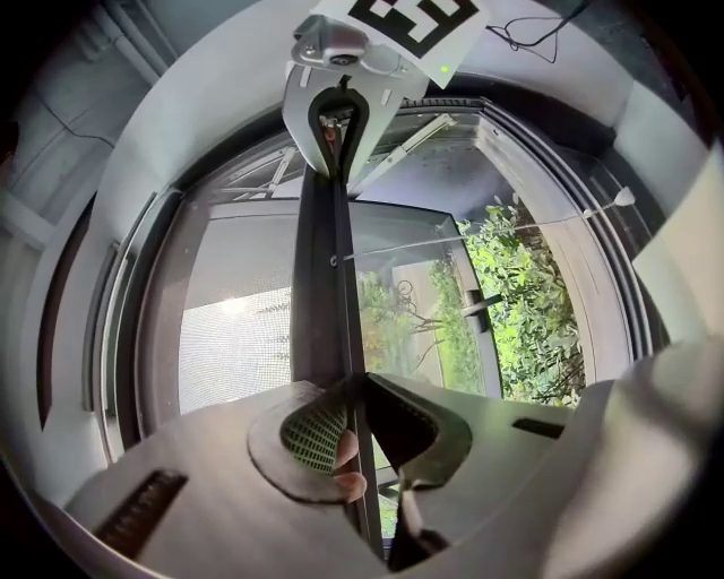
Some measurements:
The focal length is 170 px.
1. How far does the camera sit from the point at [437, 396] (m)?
Roughly 0.066 meters from the viewpoint.
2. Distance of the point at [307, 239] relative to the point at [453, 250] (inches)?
About 20.2 inches apart.
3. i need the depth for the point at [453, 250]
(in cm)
Its depth is about 50.4 centimeters.
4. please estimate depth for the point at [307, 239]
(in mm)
Roughly 132 millimeters.
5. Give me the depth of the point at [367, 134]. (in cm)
I'd estimate 12.2 centimeters.
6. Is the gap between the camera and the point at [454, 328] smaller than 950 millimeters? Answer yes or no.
Yes
